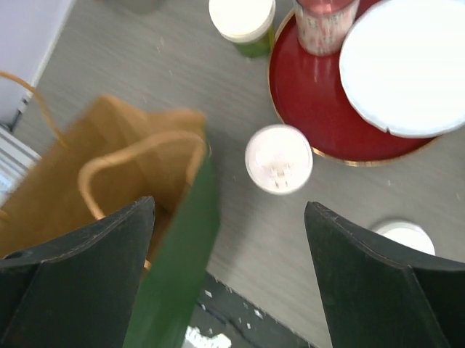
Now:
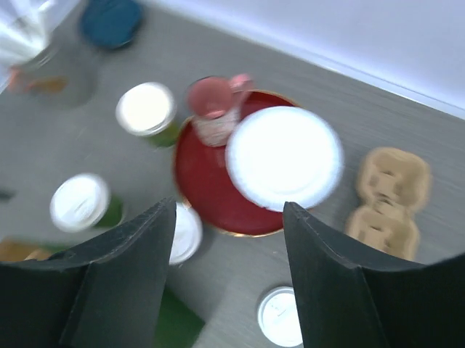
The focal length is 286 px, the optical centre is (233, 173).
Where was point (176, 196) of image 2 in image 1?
[273, 119]
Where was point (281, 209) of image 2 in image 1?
[411, 133]
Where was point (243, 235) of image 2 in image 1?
[354, 163]
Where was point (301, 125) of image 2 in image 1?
[449, 16]
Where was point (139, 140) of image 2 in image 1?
[228, 51]
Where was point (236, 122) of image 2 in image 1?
[354, 17]
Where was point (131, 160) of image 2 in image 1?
[220, 77]
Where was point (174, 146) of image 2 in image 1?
[268, 57]
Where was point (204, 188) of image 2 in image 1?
[307, 108]
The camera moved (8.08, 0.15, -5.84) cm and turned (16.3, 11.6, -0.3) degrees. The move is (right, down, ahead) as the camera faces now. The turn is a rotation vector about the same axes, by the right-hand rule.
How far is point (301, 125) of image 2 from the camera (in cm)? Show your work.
Match in image 1: (449, 16)
Lens distortion: small
With the camera's turn undone = (449, 16) rotated by (-16.3, -11.6, 0.3) degrees = (355, 122)
Shift in x = 355 - 301 = 54 px
Pixels from centre = 355 - 233 = 122 px
Depth = (focal length * move right - pixels from centre * move ahead) / shift = (286 * 8.08 - 122 * (-5.84)) / 54 = (2310.88 - (-712.48)) / 54 = 3023.36 / 54 = 56.0 cm
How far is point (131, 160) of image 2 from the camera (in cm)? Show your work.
Match in image 1: (220, 77)
Lens distortion: small
With the camera's turn undone = (220, 77) rotated by (-16.3, -11.6, 0.3) degrees = (163, 160)
Shift in x = 163 - 131 = 32 px
Pixels from centre = 163 - 233 = -70 px
Depth = (focal length * move right - pixels from centre * move ahead) / shift = (286 * 8.08 - (-70) * (-5.84)) / 32 = (2310.88 - 408.8) / 32 = 1902.08 / 32 = 59.4 cm
